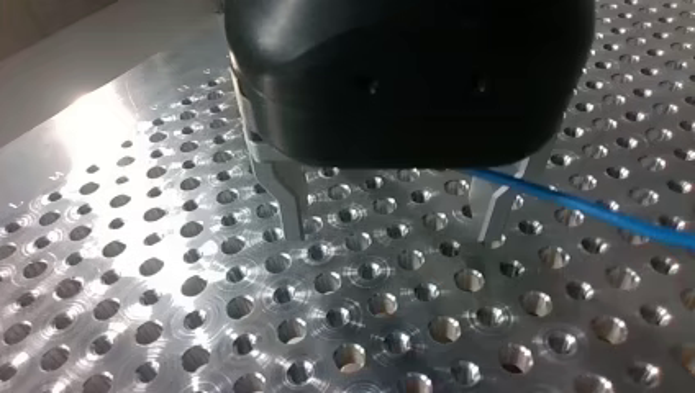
what is distance of the surface at (228, 94) to the camera
(Unit: inches) Number only.
Answer: 10.2
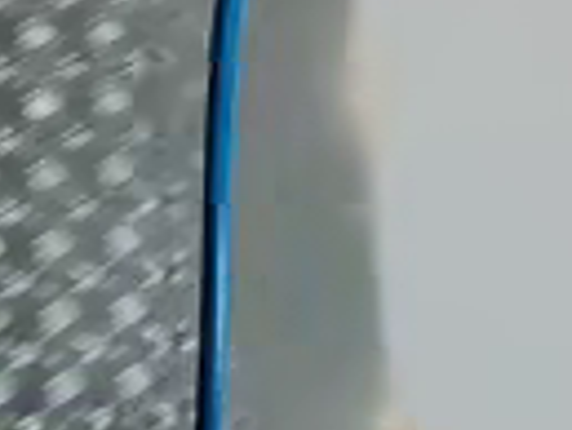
what is distance of the surface at (250, 121) to the camera
(Unit: inches) Number only.
Answer: 15.3
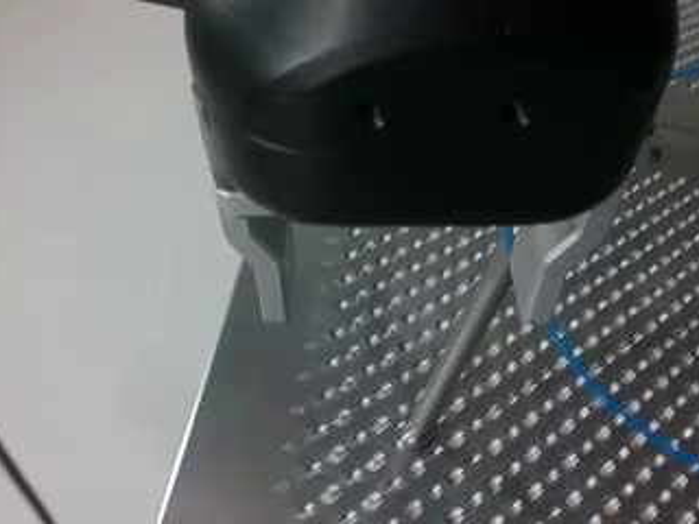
what is distance of the surface at (547, 468) to the camera
(Unit: inches) Number only.
Answer: 13.3
